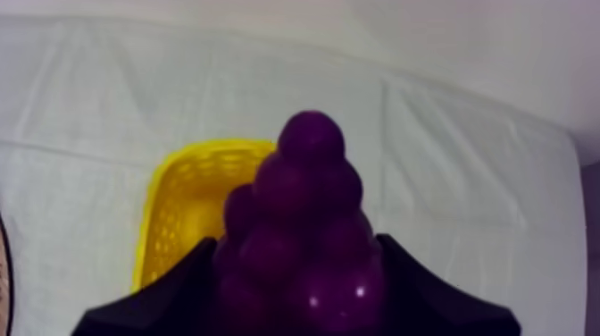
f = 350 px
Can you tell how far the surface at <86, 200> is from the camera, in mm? Estimated at 329 mm.
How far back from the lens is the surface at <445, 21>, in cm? The depth is 37.9 cm.
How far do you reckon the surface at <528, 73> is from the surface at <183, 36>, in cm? approx 49.6 cm
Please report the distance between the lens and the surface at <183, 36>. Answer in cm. Somewhere near 41.2 cm.
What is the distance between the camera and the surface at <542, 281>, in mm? Its depth is about 433 mm.
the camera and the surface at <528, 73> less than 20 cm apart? nope
